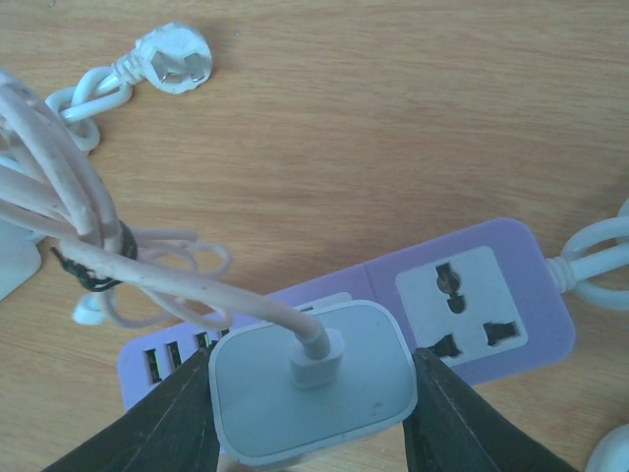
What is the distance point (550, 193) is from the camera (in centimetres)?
15.4

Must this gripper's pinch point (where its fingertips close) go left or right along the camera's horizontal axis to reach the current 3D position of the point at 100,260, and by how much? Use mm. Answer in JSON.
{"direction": "left", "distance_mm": 35}

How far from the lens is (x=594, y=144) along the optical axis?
154 mm

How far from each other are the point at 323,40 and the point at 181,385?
6.76 inches

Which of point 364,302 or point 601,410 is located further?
point 601,410

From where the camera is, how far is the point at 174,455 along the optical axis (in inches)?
2.49

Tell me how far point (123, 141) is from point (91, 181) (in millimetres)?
152

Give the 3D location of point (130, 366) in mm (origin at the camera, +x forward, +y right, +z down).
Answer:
(146, -69, 51)

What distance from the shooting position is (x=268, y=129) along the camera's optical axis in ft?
0.607

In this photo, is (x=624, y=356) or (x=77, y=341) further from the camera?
(x=77, y=341)

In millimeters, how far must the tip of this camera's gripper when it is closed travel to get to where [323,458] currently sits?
82

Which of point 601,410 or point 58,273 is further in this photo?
point 58,273

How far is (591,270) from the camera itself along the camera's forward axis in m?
0.134

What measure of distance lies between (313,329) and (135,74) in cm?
17.8

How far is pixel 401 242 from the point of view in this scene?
0.163 meters

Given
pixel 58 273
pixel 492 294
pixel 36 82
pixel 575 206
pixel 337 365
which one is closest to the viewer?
pixel 337 365

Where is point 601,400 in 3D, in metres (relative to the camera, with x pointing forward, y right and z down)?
(0.138, 0.105, 0.061)

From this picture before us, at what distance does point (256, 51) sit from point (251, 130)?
0.043 meters

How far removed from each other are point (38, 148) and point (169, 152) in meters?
0.141

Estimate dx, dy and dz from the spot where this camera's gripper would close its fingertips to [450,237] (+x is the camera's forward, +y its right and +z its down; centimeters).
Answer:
(3.5, 4.6, -3.2)

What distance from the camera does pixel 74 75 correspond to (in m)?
0.216

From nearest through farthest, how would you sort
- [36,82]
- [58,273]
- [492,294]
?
1. [492,294]
2. [58,273]
3. [36,82]

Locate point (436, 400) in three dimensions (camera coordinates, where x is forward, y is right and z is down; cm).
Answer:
(7.1, 2.3, 3.1)

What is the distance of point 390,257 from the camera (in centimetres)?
13.4

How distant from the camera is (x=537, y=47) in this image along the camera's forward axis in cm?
16.6

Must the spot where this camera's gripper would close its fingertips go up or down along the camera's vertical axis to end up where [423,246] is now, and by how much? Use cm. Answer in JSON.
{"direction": "up", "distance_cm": 2.9}
